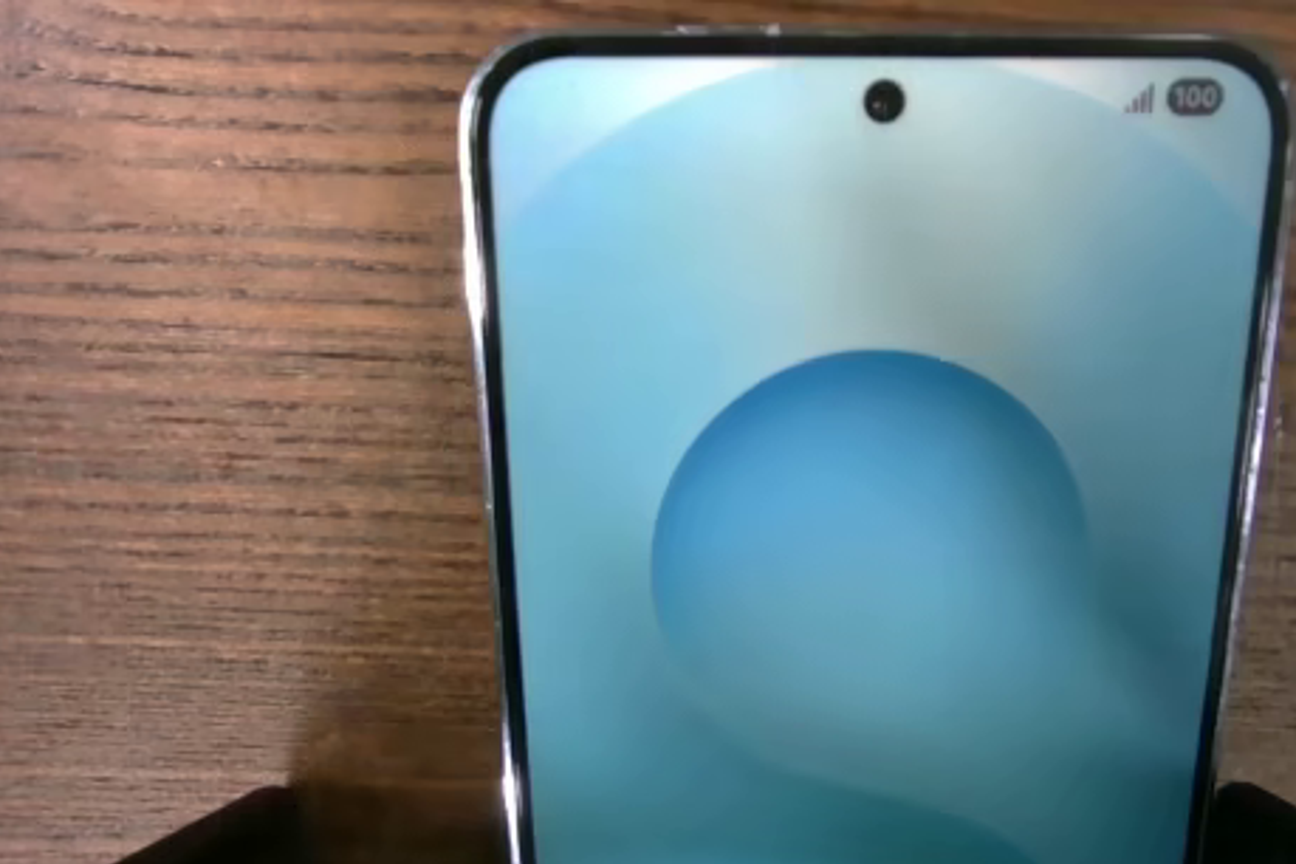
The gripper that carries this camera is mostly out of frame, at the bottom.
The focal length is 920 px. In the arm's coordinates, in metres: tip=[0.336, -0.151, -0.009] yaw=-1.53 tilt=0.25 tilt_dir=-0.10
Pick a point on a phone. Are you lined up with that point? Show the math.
Phone: at (876, 264)
Going straight down, the gripper lands at: (752, 834)
Offset right in the picture ~ 0.010 m
Offset up in the picture ~ 0.058 m
Picture right, in the arm's axes = (cos(yaw), sin(yaw)) = (cos(-1.53), sin(-1.53)) = (0.041, -0.999)
Picture up, in the arm's axes = (-sin(yaw), cos(yaw)) = (0.999, 0.041)
Move = offset right * picture right + offset up * picture up = 0.010 * (0.041, -0.999) + 0.058 * (0.999, 0.041) = (0.058, -0.008) m
New position = tip + move = (0.336, -0.151) + (0.058, -0.008) = (0.394, -0.159) m
Distance to move = sqrt(0.058**2 + (-0.008)**2) = 0.059 m
Lined up (within 0.02 m)? 0.059 >= 0.02, so no
